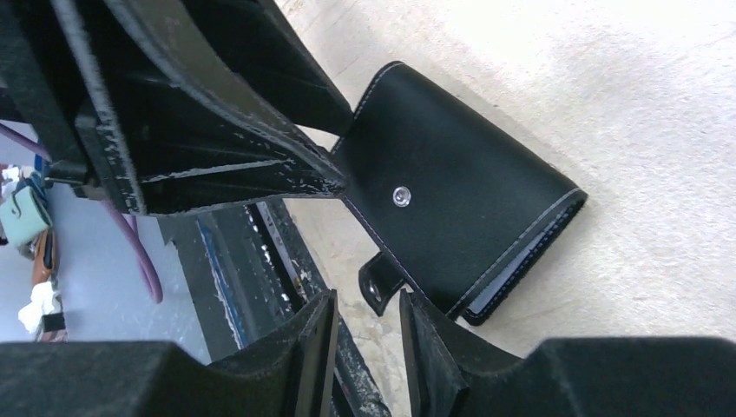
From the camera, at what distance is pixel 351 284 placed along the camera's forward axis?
0.724 ft

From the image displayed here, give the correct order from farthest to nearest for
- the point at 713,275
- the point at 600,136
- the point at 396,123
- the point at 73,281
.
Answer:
the point at 73,281
the point at 396,123
the point at 600,136
the point at 713,275

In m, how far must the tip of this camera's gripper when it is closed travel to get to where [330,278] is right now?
0.089

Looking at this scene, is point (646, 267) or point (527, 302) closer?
point (646, 267)

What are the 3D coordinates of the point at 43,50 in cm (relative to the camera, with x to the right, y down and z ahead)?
(-8.1, -4.0, 9.1)

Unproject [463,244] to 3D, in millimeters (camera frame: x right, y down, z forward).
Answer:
(34, 12, 145)

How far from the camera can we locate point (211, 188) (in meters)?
0.146

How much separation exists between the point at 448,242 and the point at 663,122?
8.5cm

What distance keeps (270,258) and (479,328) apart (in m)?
0.156

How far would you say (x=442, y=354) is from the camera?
7.6 centimetres

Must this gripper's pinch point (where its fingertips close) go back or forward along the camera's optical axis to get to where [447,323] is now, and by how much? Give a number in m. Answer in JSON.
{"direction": "back", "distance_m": 0.050}

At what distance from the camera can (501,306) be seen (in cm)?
16.4

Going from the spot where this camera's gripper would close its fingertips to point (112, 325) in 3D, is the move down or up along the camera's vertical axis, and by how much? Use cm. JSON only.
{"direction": "down", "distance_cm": 11.3}

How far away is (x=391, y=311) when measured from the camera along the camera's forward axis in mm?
202

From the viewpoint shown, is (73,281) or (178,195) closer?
(178,195)

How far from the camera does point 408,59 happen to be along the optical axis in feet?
0.646

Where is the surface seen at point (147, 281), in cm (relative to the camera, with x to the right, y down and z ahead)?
(-23.3, 6.9, 38.3)

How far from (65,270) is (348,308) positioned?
2.065ft

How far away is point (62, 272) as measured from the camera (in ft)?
2.044

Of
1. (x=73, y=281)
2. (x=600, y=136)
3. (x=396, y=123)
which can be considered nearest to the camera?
(x=600, y=136)

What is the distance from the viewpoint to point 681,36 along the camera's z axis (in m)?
0.126

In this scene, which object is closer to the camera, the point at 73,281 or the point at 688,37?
the point at 688,37

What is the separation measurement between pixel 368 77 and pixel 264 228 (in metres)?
0.132

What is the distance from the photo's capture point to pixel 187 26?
0.094 meters

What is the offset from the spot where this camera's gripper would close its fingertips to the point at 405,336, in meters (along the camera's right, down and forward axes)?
(0.012, 0.016, -0.018)

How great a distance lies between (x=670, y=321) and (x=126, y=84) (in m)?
0.183

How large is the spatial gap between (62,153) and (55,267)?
69.4 centimetres
